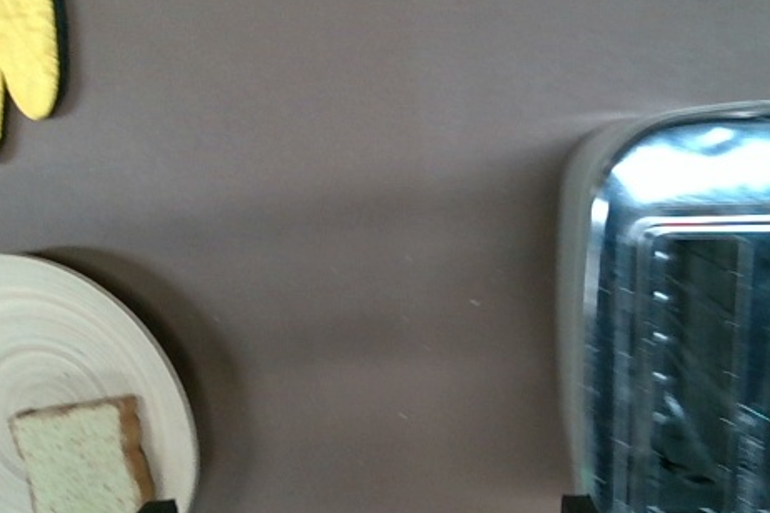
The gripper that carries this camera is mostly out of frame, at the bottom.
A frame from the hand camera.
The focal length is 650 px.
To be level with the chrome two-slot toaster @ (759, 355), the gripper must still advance 5 inches.
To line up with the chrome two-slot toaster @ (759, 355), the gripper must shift right.
